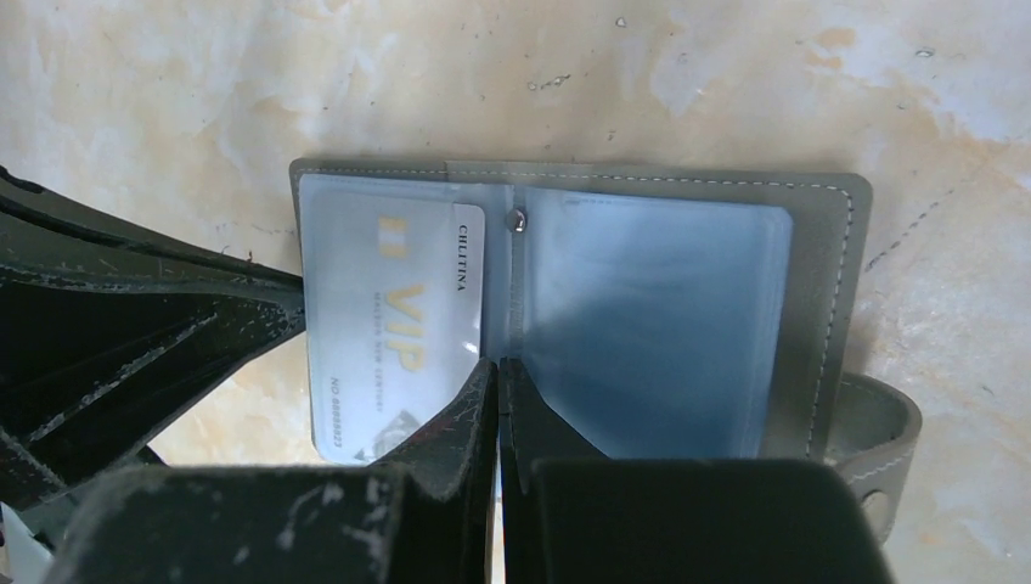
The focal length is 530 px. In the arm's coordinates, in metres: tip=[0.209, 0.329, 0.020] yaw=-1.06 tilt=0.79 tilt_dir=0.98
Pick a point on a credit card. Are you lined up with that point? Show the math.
Credit card: at (392, 250)
Spot straight below the gripper: (513, 360)
Offset right in the image ≈ -0.031 m
Offset up in the image ≈ 0.032 m
Image right, in the arm's axes = (cos(yaw), sin(yaw)) = (cos(-1.06), sin(-1.06)) = (0.489, -0.872)
Image up, in the arm's axes = (-sin(yaw), cos(yaw)) = (0.872, 0.489)
Move = offset right × image right + offset up × image up = -0.031 × (0.489, -0.872) + 0.032 × (0.872, 0.489) = (0.013, 0.043) m
Target = tip + move = (0.209, 0.329) + (0.013, 0.043) = (0.222, 0.372) m
Length of the move = √(0.013² + 0.043²) = 0.045 m
Lined up (within 0.02 m)? 0.045 ≥ 0.02, so no
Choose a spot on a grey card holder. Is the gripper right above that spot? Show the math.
Grey card holder: at (624, 246)
Spot straight below the gripper: (513, 360)
Offset right in the image ≈ 0.034 m
Offset up in the image ≈ 0.036 m
Image right, in the arm's axes = (cos(yaw), sin(yaw)) = (cos(-1.06), sin(-1.06)) = (0.489, -0.872)
Image up, in the arm's axes = (-sin(yaw), cos(yaw)) = (0.872, 0.489)
Move = offset right × image right + offset up × image up = 0.034 × (0.489, -0.872) + 0.036 × (0.872, 0.489) = (0.048, -0.012) m
Target = tip + move = (0.209, 0.329) + (0.048, -0.012) = (0.257, 0.317) m
Length of the move = √(0.048² + (-0.012)²) = 0.049 m
Lined up (within 0.02 m)? 0.049 ≥ 0.02, so no
